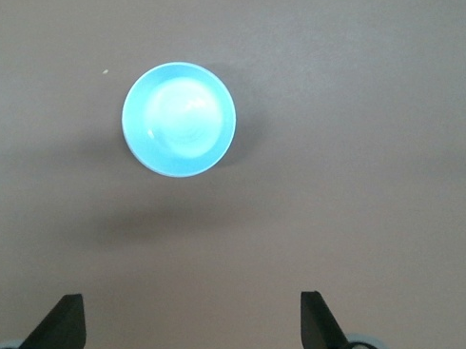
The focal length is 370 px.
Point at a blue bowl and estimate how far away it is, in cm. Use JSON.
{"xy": [178, 112], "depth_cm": 42.8}
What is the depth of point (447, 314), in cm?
46.7
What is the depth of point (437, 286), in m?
0.46
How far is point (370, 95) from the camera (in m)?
0.42
